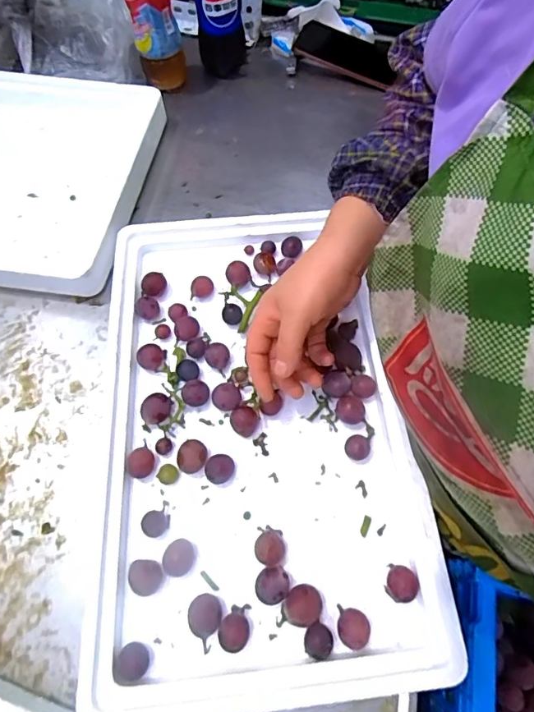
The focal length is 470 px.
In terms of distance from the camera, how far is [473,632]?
0.391 m

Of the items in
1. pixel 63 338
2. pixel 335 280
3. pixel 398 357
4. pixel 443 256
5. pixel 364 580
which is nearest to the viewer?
pixel 443 256

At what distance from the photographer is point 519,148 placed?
7.84 inches

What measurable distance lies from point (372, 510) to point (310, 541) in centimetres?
5.9

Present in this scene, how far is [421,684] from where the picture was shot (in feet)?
1.200

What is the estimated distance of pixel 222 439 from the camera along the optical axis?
0.453 meters

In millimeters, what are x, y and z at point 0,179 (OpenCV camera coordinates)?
(-331, -223, 567)

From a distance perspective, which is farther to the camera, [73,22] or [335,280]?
[73,22]

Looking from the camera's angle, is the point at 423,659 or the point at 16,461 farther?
the point at 16,461

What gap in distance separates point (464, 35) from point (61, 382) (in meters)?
0.456

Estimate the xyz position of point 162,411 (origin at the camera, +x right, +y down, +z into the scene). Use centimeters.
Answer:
(-9.5, 4.5, 44.6)

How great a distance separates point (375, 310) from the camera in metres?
0.302

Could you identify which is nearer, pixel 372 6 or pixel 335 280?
pixel 335 280

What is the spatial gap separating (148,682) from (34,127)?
0.617m

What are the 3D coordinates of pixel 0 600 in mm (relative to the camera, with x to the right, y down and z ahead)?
(-214, 191, 425)

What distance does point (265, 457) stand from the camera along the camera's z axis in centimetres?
44.6

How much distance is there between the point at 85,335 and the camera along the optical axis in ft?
1.673

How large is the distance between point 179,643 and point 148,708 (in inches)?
1.67

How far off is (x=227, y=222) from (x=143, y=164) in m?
0.153

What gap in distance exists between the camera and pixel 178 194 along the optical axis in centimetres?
57.9

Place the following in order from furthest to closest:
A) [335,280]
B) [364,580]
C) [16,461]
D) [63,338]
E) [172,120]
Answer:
1. [172,120]
2. [63,338]
3. [16,461]
4. [364,580]
5. [335,280]

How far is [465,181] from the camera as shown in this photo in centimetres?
22.7

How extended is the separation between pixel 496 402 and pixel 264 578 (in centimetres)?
24.1
